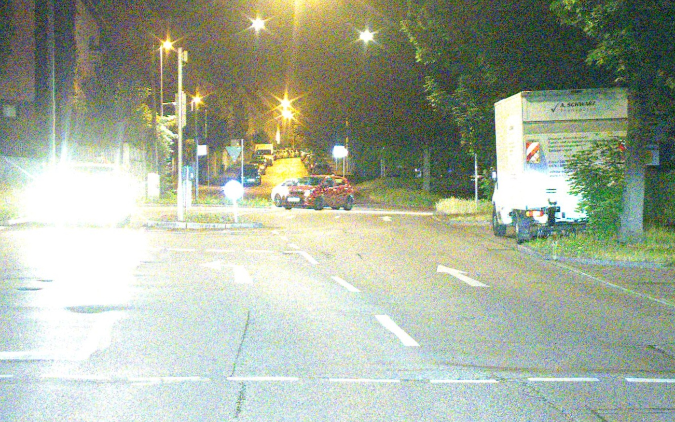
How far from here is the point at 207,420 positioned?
9999 millimetres

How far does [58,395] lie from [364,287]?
10182 millimetres

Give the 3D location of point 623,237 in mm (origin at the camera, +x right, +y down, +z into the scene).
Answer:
(5046, 473, 29332)

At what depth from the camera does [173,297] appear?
1893 centimetres

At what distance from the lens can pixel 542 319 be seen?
17.3 meters

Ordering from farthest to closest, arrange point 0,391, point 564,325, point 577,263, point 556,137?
1. point 556,137
2. point 577,263
3. point 564,325
4. point 0,391

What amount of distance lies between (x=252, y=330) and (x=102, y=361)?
110 inches

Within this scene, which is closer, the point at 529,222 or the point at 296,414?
the point at 296,414

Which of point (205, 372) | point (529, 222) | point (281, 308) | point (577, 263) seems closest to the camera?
point (205, 372)

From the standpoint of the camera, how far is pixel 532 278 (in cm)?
2382

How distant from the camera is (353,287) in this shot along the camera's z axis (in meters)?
21.0

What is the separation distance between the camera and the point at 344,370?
41.7 feet

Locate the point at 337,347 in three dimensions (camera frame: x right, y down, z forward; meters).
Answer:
(0.00, 1.17, 14.27)

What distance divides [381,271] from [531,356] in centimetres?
1113

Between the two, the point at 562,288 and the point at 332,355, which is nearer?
the point at 332,355

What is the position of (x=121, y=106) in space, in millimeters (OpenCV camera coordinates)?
(-9973, -4769, 75979)

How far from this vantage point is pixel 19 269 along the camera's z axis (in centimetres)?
2338

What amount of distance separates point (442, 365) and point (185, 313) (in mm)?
4892

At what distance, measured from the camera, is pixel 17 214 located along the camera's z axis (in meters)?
39.1

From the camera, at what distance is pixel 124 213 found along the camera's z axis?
128ft

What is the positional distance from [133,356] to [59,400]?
8.70 feet

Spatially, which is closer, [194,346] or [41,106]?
[194,346]

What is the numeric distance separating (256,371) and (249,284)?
875 cm
